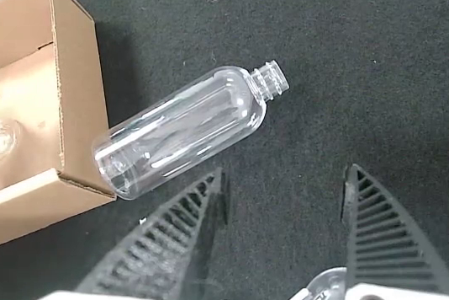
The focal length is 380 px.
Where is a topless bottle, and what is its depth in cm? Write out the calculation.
Location: (187, 130)
Edges: (103, 176), (282, 72)
Span in the image = √((282 − 103)² + (176 − 72)²) = 207 px
True span ≈ 11.0 cm
Depth = focal length × true span / span in the image = 380 × 11.0 / 207 = 20.2 cm
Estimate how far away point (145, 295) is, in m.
0.082
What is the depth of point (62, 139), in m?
0.191
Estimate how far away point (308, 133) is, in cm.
22.2
